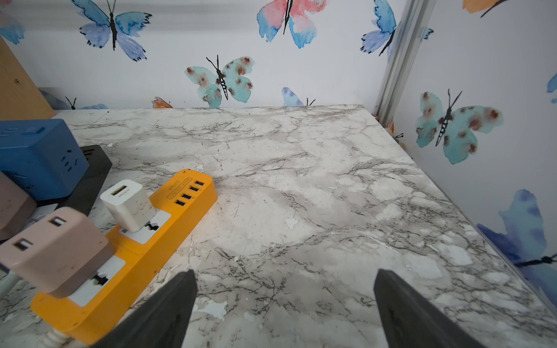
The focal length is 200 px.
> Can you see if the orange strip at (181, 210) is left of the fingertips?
yes
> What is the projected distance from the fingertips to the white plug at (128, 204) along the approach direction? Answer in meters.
Approximately 0.075 m.
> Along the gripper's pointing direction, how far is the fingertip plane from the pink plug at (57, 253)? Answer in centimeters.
Approx. 2.8 cm.
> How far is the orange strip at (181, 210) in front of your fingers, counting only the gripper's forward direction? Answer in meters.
0.101 m more.
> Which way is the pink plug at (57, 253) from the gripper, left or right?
Going by the photo, left.
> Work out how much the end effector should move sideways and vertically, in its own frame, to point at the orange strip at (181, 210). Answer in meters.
It's 0.104 m to the left and 0.036 m down in the gripper's frame.
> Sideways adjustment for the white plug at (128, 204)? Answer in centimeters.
Roughly 13.2 cm to the left.
